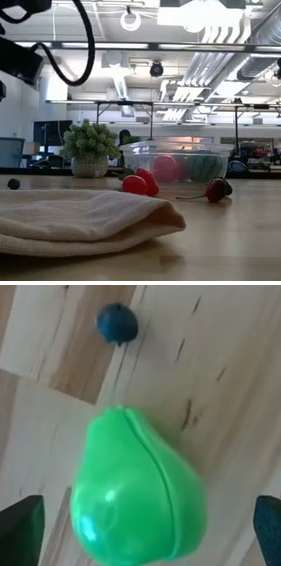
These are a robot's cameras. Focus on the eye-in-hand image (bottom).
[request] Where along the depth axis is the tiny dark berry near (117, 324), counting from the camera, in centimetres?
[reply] Somewhere near 12.7 centimetres.
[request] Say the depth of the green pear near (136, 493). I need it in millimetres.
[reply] Maybe 115 millimetres.
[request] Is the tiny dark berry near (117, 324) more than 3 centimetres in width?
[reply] no
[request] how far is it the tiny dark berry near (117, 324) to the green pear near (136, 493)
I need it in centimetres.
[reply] Estimated: 6.1 centimetres.
